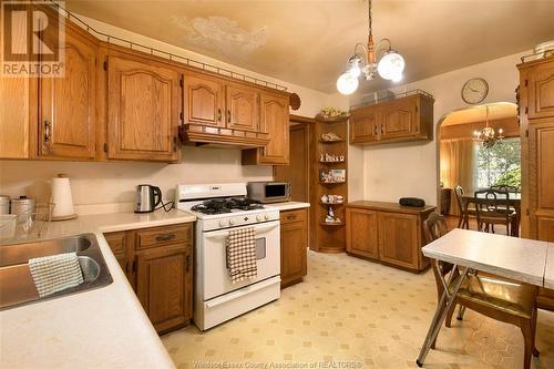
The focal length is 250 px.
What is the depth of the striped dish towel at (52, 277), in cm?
95.5
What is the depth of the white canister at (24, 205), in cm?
157.5
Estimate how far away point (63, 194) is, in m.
1.83
